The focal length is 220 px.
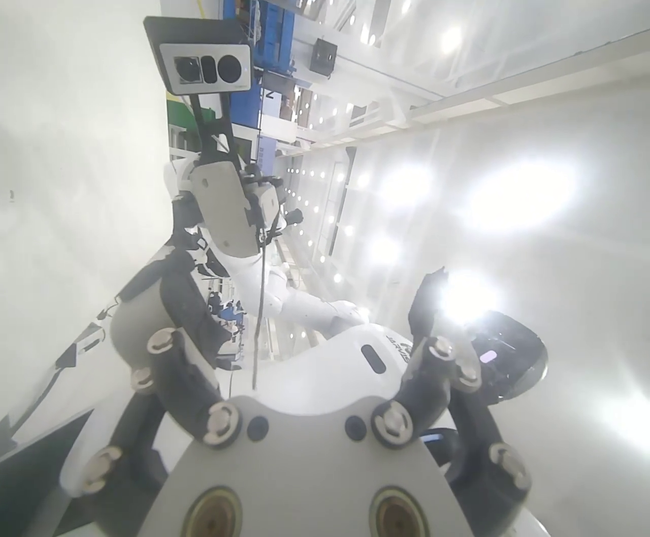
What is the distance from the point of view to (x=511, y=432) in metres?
2.21

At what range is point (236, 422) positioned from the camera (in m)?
0.06

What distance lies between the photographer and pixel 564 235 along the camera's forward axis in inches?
73.96

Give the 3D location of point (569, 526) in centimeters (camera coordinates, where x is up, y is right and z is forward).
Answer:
(-208.8, 206.9, 182.5)

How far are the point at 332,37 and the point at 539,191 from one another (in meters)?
2.88

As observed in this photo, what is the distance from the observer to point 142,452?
6.7 centimetres

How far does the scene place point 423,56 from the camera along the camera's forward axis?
331.9 cm

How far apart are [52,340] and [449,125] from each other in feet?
12.90

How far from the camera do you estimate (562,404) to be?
1.85m

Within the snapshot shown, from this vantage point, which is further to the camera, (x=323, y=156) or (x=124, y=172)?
(x=323, y=156)

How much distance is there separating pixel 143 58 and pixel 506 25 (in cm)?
380.2

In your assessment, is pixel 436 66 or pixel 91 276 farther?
pixel 436 66

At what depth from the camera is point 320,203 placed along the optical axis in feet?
21.21

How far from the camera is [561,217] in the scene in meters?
1.87

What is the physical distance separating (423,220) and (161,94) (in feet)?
10.76

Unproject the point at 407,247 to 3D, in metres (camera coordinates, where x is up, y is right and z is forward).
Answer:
(0.295, 1.446, 3.448)

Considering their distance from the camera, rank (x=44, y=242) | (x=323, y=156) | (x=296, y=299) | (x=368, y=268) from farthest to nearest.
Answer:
(x=323, y=156)
(x=368, y=268)
(x=296, y=299)
(x=44, y=242)
